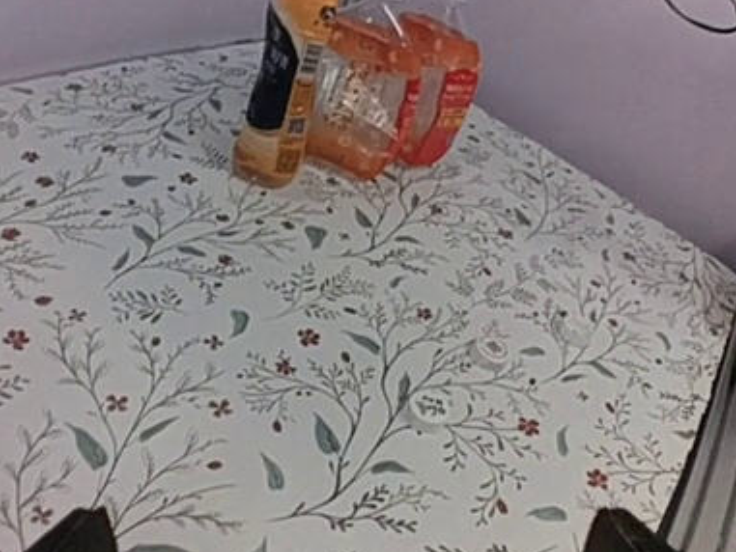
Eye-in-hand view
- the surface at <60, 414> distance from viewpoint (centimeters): 34.4
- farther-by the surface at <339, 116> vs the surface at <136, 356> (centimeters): 21.4
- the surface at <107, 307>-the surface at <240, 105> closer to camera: surface at <107, 307>
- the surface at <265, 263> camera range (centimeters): 50.5
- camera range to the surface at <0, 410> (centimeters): 33.0
